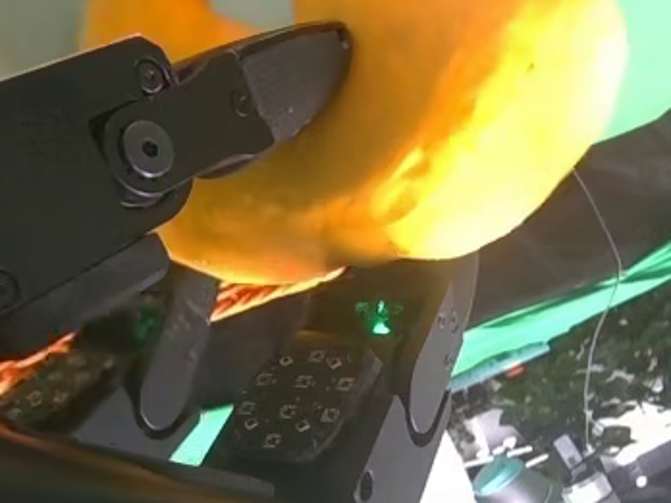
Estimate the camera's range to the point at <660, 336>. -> Its depth is about 170.9 inches.
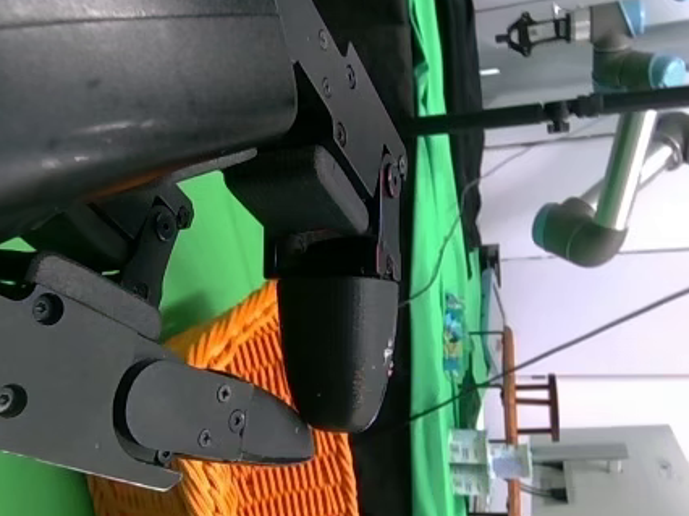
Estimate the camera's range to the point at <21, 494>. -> Its depth is about 10.1 inches.
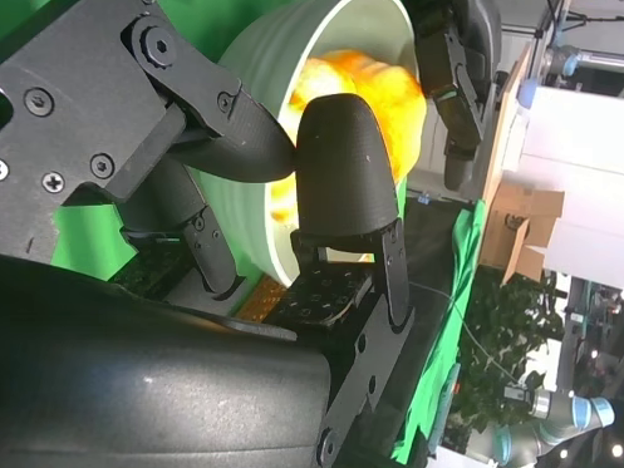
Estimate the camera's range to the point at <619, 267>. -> Its depth is about 103.2 inches.
